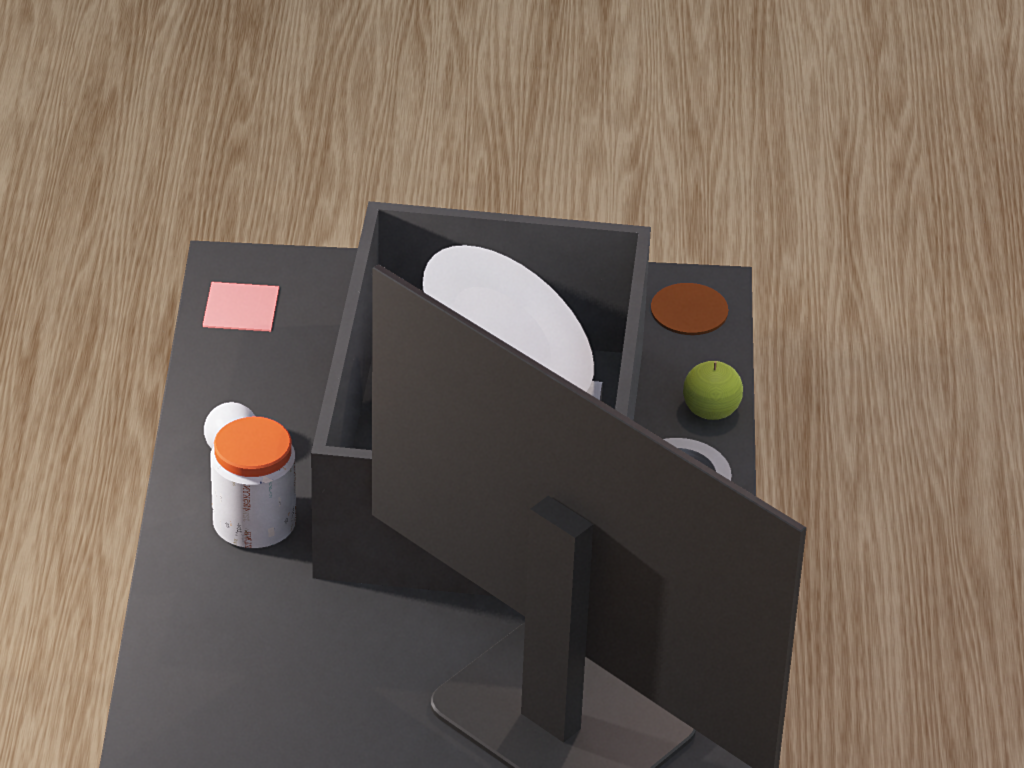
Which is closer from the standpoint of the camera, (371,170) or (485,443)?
(485,443)

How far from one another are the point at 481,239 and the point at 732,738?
737 millimetres

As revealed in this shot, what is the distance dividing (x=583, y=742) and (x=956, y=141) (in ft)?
7.511

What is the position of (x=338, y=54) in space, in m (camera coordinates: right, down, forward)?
(-0.275, -0.522, 5.555)

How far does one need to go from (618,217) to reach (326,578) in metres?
1.835

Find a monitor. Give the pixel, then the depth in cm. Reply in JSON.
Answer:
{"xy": [579, 554], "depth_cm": 318.9}

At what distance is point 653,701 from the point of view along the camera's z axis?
3.255 m

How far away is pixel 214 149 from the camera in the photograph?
5359 millimetres

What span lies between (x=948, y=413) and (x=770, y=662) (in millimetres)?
1900

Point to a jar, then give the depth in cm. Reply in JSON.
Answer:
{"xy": [253, 482], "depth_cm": 348.3}

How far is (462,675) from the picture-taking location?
340.8 centimetres

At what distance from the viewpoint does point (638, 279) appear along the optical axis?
3.621 metres

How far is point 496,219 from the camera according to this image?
368.9cm

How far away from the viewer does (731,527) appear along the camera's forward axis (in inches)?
119.82

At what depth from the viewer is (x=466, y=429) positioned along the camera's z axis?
10.666 feet

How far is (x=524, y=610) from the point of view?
333.0 centimetres

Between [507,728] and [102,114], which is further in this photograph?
[102,114]

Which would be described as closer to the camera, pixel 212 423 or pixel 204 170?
pixel 212 423

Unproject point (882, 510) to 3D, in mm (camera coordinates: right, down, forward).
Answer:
(507, 173, 4793)
